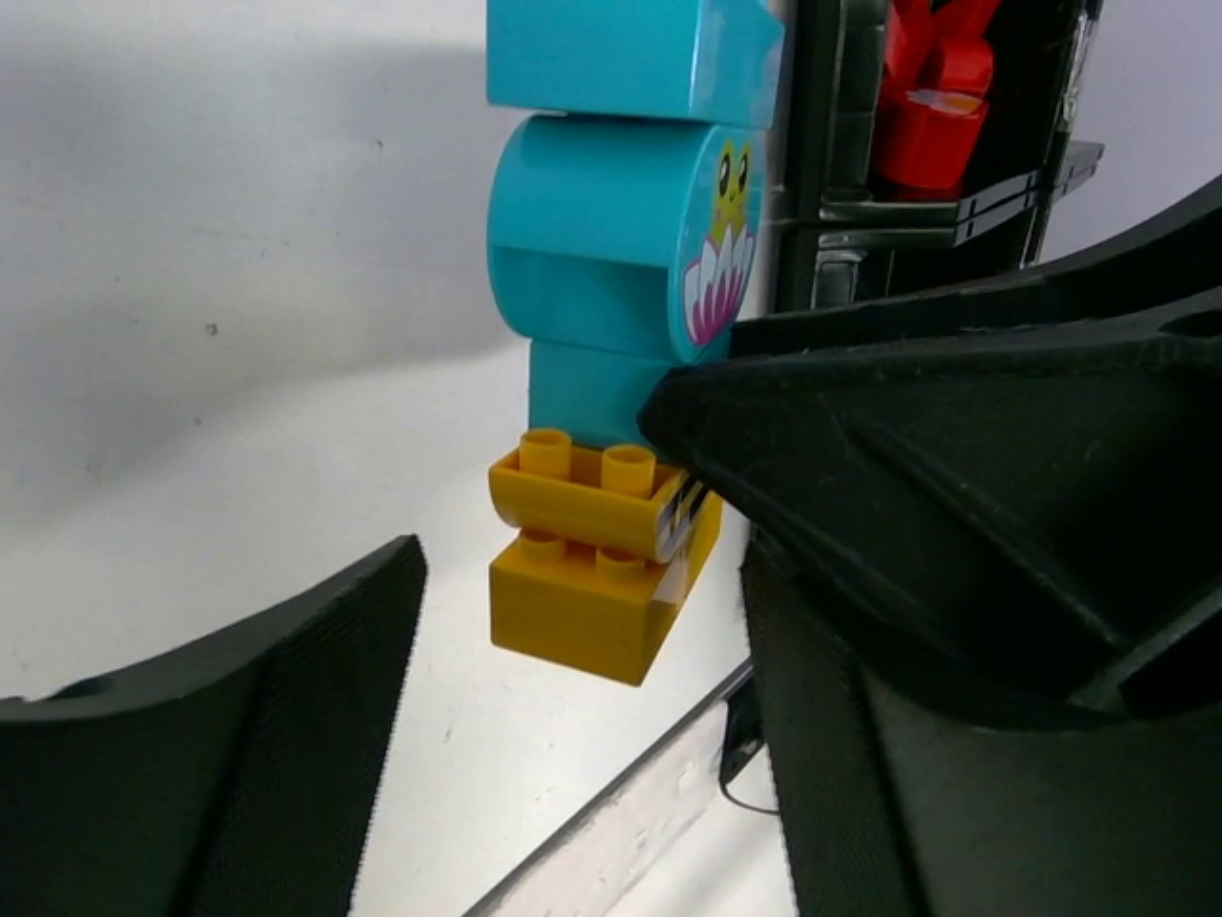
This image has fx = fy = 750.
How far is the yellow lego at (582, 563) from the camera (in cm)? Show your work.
Actual size ≈ 3.5 cm
Edge pixels: (512, 543), (686, 594)
Size in pixels = √((686 − 512)² + (594 − 543)²) = 181 px
Distance = focal length × actual size / size in pixels = 750 × 3.5 / 181 = 14.5 cm
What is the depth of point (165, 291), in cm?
16.2
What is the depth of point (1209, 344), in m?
0.09
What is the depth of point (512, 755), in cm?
32.1
